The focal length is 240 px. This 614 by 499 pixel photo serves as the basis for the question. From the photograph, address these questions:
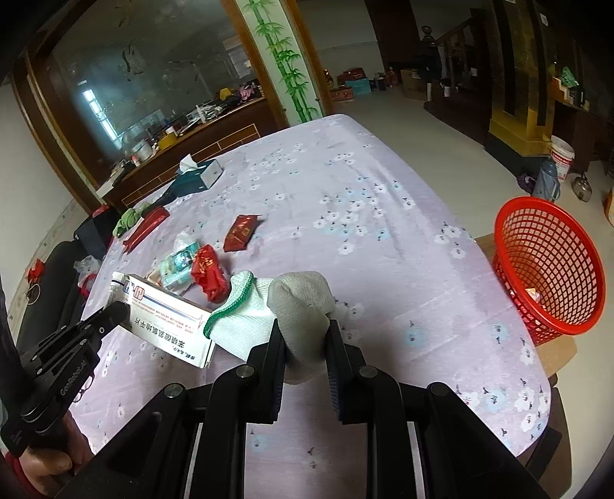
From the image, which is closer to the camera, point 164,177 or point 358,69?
point 164,177

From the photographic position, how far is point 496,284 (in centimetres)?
19.8

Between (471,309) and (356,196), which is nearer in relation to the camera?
(471,309)

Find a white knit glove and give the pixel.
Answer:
(276, 311)

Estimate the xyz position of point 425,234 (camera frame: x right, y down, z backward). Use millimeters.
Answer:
(156, -39, -271)

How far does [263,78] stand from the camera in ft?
2.758

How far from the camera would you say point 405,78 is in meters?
2.433

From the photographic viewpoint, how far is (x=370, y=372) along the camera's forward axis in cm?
7.3

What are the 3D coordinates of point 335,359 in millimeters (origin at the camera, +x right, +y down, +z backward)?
(13, 36, -85)

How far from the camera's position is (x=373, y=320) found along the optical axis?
23.4 cm

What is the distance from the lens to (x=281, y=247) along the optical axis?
34.7 cm

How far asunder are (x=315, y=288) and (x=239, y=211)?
366 millimetres

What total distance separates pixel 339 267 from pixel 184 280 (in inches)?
9.00

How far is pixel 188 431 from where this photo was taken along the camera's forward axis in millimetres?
55

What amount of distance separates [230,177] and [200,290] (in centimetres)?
36.2

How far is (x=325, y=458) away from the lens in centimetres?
15.7

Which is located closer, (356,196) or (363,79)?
(356,196)

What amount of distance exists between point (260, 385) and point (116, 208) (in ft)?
5.657
